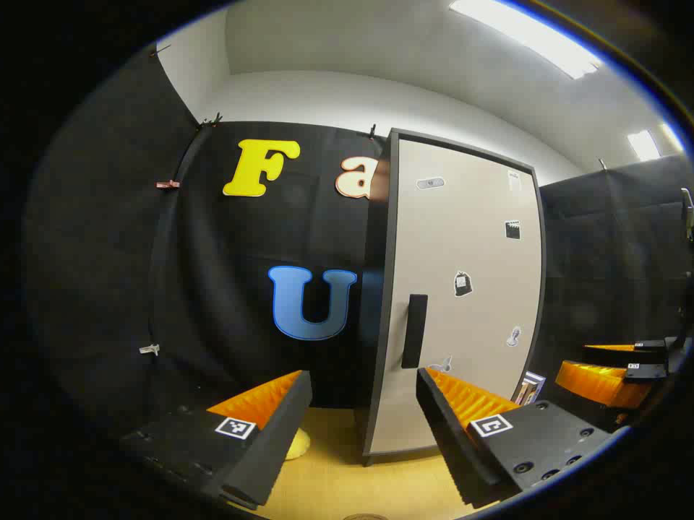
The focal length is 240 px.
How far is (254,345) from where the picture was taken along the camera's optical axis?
2.516ft

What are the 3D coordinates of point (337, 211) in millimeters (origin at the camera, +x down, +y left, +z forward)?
(-213, 39, 883)

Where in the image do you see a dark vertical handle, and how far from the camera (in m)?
(414, 330), 0.336 m

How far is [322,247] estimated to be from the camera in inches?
33.78

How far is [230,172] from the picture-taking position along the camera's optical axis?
76.8 centimetres

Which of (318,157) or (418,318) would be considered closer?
(418,318)

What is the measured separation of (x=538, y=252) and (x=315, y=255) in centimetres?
70.8

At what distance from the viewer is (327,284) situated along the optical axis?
0.853 m

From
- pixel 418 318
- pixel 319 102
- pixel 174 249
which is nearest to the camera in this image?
pixel 418 318

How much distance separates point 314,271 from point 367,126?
836 millimetres

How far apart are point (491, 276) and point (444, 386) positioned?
13.08 inches

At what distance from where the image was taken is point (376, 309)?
1.386 feet

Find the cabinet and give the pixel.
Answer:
(463, 289)

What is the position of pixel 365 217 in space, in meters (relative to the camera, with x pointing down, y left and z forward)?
(-0.193, -0.073, 0.910)

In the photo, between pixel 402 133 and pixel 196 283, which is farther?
pixel 196 283

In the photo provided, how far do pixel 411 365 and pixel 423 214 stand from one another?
29.5 centimetres

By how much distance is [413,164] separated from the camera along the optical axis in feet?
1.275

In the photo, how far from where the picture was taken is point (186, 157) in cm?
69.3

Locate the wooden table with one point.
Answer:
(348, 484)

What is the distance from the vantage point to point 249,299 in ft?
2.529
